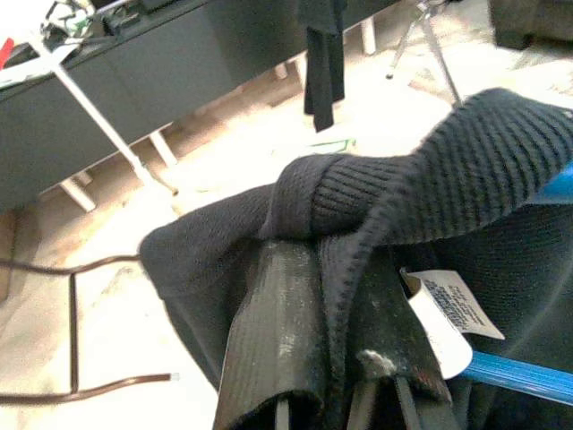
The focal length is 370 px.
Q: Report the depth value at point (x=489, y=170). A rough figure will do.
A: 0.07 meters
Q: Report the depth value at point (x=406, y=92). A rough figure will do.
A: 1.32 meters
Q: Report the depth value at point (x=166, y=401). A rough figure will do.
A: 0.89 meters
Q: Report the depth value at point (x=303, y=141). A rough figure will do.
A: 1.31 meters
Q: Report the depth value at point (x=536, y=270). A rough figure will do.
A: 0.09 meters
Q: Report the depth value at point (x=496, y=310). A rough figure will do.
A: 0.10 meters
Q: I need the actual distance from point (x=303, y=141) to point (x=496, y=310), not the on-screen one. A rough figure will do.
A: 1.24 meters
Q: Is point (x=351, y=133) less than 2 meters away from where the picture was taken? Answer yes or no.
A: yes
